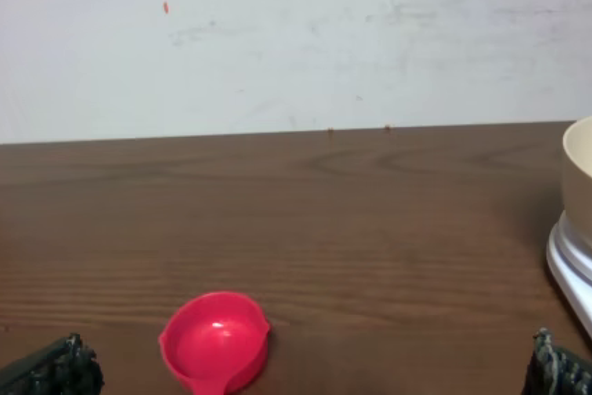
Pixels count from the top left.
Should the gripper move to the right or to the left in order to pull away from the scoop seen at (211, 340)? Right
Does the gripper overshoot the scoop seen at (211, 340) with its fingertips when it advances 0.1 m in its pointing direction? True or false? False
